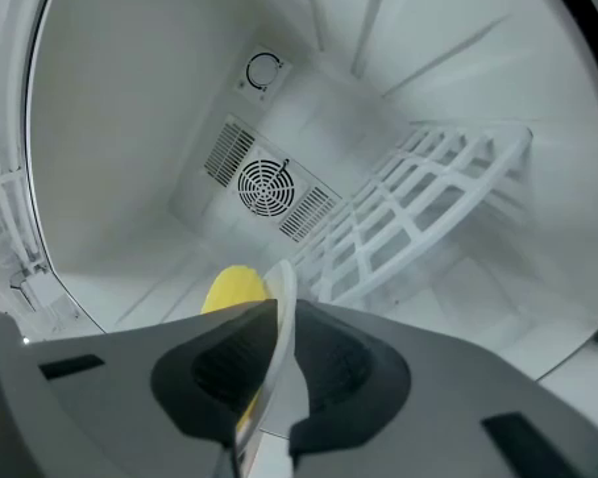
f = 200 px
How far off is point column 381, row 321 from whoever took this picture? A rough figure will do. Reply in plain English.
Roughly 85 mm.

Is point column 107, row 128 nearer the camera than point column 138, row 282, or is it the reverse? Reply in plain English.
Point column 107, row 128 is closest.

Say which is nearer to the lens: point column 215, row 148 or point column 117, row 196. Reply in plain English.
Point column 117, row 196, by the look of it.

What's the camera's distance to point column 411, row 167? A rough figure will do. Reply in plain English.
That's 139 mm.

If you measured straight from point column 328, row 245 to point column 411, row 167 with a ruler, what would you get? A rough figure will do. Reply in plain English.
Estimated: 97 mm.

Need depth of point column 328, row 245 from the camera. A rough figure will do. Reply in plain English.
185 mm.

